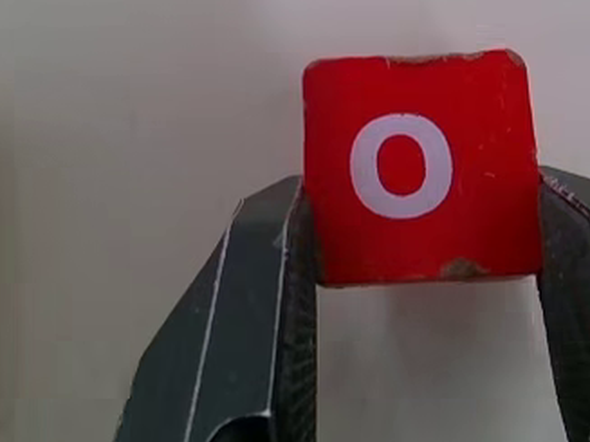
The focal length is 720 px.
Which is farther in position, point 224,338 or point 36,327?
point 36,327

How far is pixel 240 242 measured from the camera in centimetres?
7.8

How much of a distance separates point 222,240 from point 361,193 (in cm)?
2.2

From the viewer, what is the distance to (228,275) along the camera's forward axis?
73mm

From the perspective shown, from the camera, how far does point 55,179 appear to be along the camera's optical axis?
4.44 inches

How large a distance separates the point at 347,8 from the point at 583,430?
2.82 inches

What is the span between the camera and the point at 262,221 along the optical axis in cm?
8.3

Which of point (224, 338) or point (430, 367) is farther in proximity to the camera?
point (430, 367)

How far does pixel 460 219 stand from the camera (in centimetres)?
9.1

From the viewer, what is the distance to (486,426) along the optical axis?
9.6 cm

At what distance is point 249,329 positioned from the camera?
6.8 centimetres

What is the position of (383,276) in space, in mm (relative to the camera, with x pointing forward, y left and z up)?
(92, -11, -7)

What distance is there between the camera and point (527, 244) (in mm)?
90

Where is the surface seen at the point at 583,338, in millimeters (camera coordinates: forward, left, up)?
(74, -30, -12)

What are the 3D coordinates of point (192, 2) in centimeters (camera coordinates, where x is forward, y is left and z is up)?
(11.6, 1.7, 3.6)

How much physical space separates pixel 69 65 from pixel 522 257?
76 millimetres

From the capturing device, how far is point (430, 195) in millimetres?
92

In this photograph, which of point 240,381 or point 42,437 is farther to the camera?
point 42,437

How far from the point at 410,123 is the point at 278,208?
2.1cm

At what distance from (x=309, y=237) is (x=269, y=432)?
3.4cm

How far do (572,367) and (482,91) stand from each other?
0.036m
